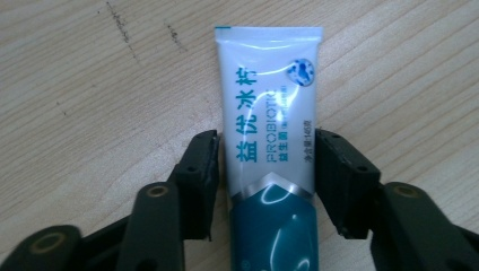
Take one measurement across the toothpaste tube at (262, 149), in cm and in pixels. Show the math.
Actual size ~ 3.1 cm
Edges: (225, 149), (313, 149)
Size in pixels = 313 - 225 = 88 px
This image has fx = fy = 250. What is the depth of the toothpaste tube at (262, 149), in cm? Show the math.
Distance = focal length * actual size / size in pixels = 250 * 3.1 / 88 = 8.8 cm
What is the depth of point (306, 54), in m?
0.087
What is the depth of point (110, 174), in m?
0.116
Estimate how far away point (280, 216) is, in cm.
8.0
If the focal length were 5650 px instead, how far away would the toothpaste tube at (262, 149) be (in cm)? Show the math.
Distance = focal length * actual size / size in pixels = 5650 * 3.1 / 88 = 199.0 cm
